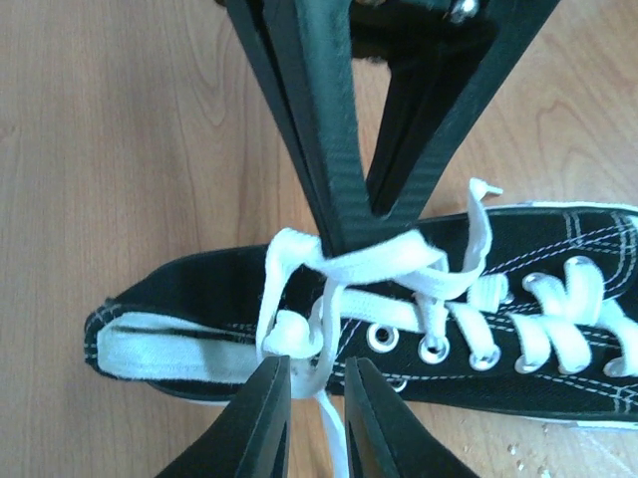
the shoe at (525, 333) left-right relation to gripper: right
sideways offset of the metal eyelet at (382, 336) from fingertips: 0.020 m right
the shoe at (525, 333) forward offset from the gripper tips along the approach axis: 0.028 m
